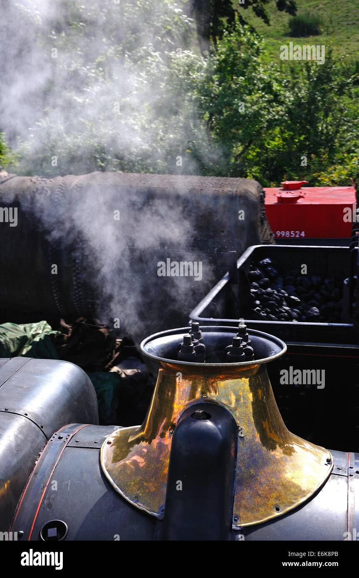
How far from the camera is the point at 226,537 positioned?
60.4 inches

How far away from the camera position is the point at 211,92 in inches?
366

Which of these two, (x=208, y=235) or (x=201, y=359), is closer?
(x=201, y=359)

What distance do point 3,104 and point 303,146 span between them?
18.0ft

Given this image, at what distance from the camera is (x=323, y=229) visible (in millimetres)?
6406

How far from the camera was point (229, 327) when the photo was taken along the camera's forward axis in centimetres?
198

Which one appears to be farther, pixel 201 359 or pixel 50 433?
pixel 50 433

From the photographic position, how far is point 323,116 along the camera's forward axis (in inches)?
415

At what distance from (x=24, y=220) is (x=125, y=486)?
3.52 metres

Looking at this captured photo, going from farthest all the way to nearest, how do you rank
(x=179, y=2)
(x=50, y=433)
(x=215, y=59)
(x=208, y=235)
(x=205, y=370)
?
(x=179, y=2) > (x=215, y=59) > (x=208, y=235) > (x=50, y=433) > (x=205, y=370)

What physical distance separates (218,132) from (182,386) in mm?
8200

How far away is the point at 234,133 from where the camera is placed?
945 cm

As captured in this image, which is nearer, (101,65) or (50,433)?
(50,433)

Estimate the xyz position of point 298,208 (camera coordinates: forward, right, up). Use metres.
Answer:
(6.41, 1.38, 0.94)

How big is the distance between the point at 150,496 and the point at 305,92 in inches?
393

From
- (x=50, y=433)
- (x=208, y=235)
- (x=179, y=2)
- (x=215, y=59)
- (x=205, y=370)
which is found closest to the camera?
(x=205, y=370)

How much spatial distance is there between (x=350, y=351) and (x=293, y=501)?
1604mm

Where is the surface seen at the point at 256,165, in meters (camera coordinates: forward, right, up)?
(10.04, 1.40, 2.25)

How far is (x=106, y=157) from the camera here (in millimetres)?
7250

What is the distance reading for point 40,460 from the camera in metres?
2.03

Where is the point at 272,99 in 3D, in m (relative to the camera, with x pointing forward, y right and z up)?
(9.94, 1.68, 3.41)

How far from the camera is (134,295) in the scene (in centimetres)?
481

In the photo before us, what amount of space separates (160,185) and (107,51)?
646 centimetres
